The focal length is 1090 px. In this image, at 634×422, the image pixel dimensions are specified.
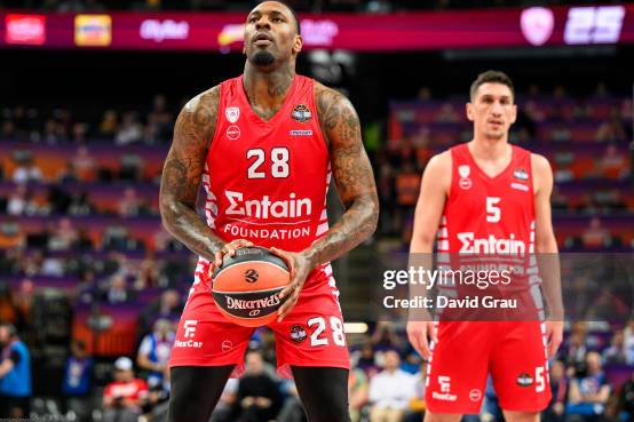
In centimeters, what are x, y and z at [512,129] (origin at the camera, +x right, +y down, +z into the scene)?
(361, -150, 2022)

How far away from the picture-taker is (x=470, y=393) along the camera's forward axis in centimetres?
602

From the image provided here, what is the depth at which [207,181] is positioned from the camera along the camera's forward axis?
5343mm

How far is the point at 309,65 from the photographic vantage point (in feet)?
78.6

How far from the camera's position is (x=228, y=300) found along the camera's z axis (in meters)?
4.75

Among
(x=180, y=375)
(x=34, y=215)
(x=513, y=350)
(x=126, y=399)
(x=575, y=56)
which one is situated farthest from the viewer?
(x=575, y=56)

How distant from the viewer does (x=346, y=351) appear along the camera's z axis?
5.14 m

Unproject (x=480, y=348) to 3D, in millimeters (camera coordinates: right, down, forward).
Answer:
(899, 757, 6029)

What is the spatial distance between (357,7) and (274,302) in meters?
17.1

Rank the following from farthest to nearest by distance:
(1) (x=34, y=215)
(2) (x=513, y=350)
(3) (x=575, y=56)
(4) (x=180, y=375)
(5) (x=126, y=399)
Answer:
(3) (x=575, y=56), (1) (x=34, y=215), (5) (x=126, y=399), (2) (x=513, y=350), (4) (x=180, y=375)

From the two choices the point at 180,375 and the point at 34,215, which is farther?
the point at 34,215

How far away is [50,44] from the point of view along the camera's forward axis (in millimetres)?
20761

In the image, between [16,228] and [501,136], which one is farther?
[16,228]

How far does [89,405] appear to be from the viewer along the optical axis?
532 inches

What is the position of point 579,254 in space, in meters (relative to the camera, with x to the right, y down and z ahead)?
(3.58, 0.59, 14.93)

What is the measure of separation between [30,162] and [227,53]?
523 centimetres

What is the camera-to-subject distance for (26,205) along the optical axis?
1908 cm

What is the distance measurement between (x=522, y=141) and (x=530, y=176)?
529 inches

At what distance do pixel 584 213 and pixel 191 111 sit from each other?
534 inches

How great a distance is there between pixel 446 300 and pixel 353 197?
120cm

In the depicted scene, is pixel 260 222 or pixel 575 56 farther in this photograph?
pixel 575 56

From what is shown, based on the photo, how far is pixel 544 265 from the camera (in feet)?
20.6

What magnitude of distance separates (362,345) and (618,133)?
829 centimetres
